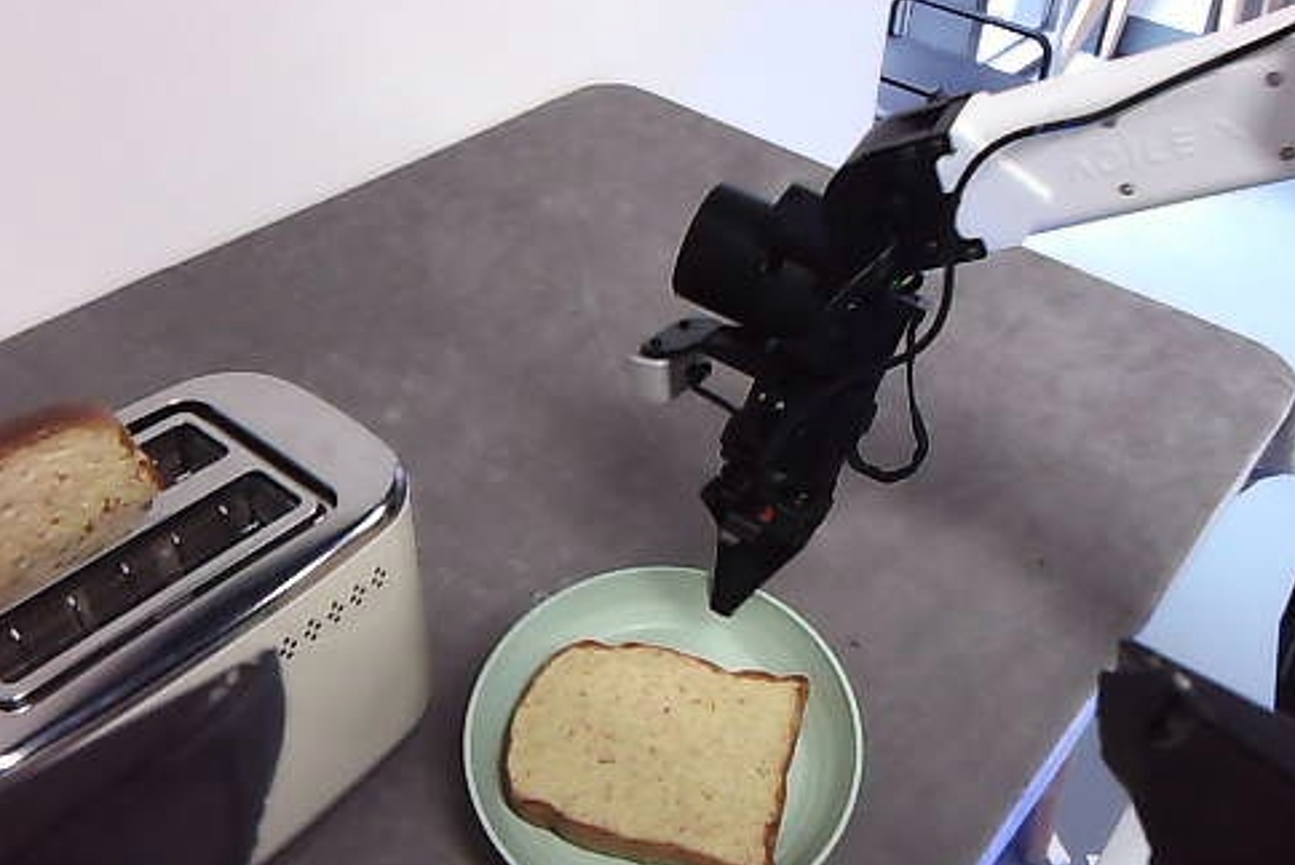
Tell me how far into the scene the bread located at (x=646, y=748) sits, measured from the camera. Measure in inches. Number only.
25.6
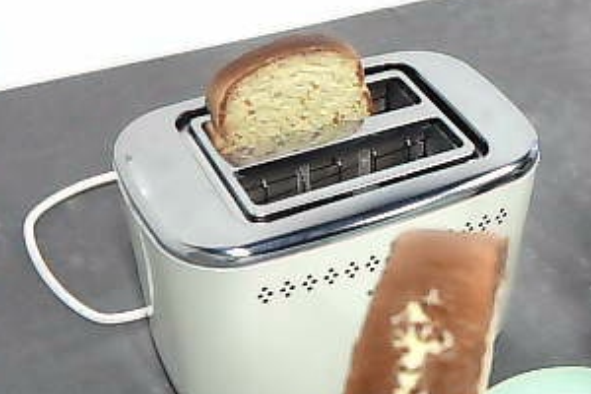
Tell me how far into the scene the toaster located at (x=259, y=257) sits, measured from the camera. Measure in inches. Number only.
18.6
